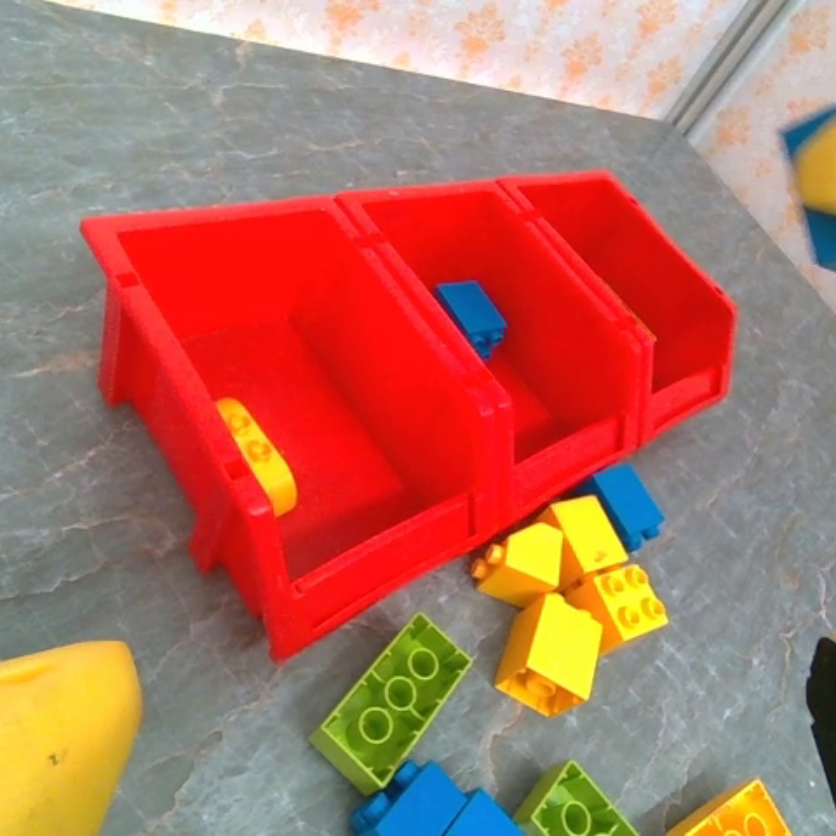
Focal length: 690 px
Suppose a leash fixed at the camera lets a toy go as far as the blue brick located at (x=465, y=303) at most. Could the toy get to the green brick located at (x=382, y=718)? yes
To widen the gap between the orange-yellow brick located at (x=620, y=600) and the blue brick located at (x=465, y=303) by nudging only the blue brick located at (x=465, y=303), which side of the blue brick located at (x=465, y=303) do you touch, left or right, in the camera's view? right
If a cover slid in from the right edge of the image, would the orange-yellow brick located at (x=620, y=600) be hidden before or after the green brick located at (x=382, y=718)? before
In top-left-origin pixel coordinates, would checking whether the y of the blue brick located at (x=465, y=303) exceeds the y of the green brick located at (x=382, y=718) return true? no
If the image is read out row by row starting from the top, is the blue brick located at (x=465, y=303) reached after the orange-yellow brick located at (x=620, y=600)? no
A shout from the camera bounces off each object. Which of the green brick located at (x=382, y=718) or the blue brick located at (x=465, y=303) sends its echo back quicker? the green brick
